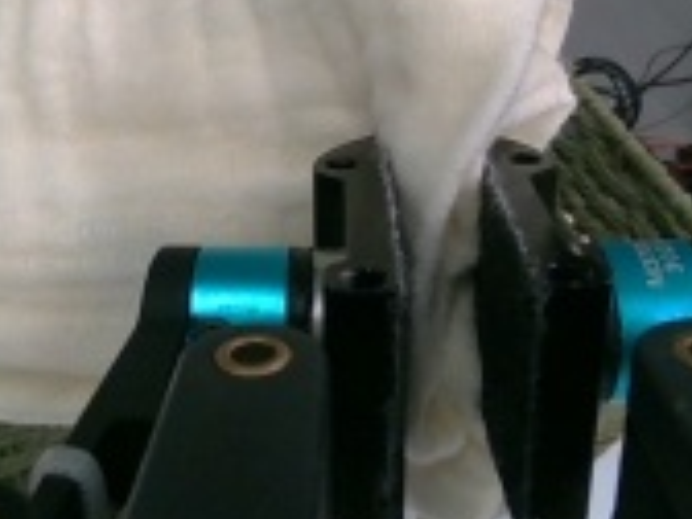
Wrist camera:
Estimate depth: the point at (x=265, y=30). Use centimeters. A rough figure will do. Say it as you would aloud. Thirteen centimetres
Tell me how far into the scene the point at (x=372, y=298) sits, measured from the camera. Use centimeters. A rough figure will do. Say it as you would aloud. Eight centimetres
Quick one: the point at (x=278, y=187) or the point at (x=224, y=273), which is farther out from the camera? The point at (x=278, y=187)
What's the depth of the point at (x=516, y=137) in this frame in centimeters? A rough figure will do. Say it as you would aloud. Eleven centimetres
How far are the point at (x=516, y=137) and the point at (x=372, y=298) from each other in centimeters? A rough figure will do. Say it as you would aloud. Four centimetres
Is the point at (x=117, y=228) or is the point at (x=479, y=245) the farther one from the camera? The point at (x=117, y=228)
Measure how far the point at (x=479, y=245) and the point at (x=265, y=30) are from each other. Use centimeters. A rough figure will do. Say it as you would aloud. Five centimetres
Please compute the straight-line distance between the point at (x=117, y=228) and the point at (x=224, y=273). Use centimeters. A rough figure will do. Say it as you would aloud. Five centimetres
